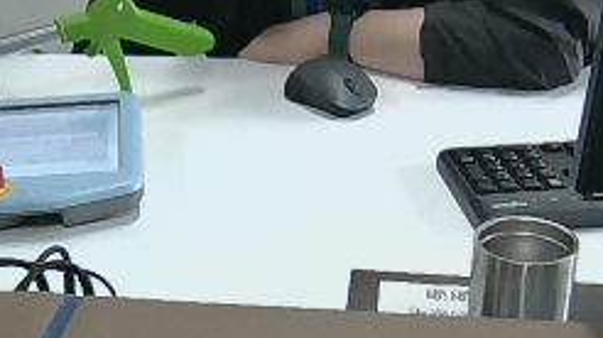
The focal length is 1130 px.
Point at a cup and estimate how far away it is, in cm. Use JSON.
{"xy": [525, 255], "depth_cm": 64.2}
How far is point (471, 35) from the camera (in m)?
1.138
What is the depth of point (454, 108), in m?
1.126
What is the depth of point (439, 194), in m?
0.959
